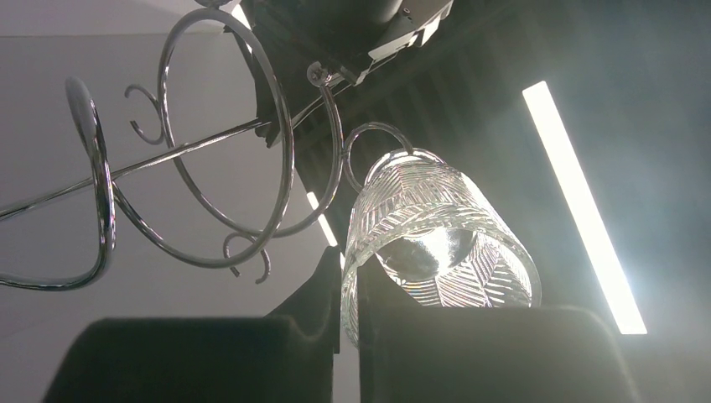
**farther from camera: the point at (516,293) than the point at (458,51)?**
No.

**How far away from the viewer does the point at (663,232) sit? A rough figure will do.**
I'd estimate 1.5 m.

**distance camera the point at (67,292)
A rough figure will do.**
The depth is 0.5 m.

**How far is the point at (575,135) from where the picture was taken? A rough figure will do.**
Its depth is about 1.5 m.

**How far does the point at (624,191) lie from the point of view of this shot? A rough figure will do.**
The depth is 1.5 m.

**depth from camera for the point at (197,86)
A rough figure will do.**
About 0.8 m from the camera.

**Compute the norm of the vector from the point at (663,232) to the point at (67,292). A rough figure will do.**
Around 1.9 m, point to point.

